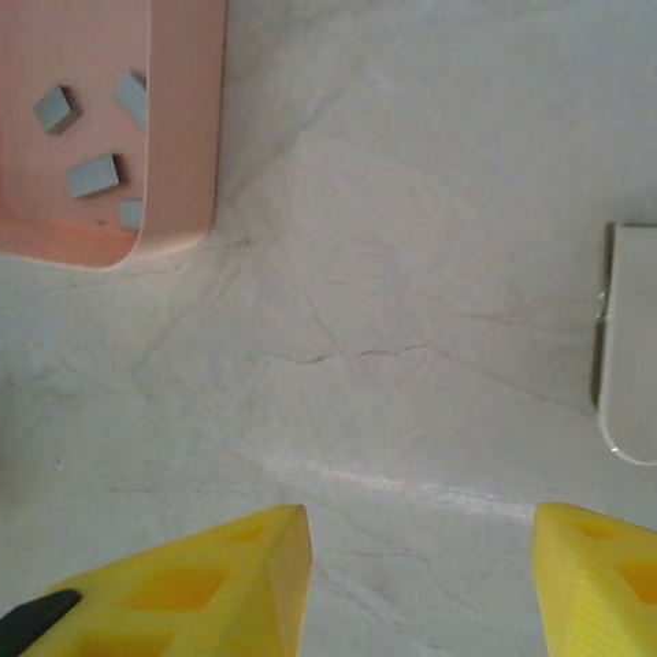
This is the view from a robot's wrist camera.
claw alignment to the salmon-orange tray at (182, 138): left by 80 millimetres; up by 50 millimetres
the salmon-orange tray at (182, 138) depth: 183 millimetres
